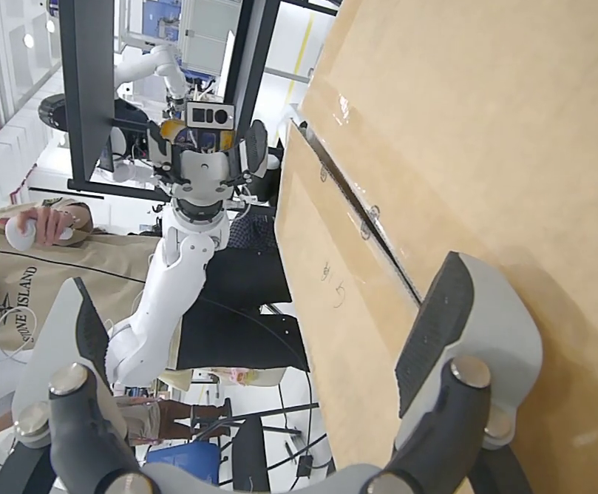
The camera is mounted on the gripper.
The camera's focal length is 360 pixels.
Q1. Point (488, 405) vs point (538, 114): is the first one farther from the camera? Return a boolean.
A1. False

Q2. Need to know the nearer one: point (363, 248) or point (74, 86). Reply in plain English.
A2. For point (363, 248) versus point (74, 86), closer to the camera is point (363, 248).

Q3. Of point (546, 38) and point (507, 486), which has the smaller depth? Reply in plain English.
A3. Between point (546, 38) and point (507, 486), the one closer to the camera is point (507, 486).

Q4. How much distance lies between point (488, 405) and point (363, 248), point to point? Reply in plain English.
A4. Point (488, 405) and point (363, 248) sit about 10 centimeters from each other.

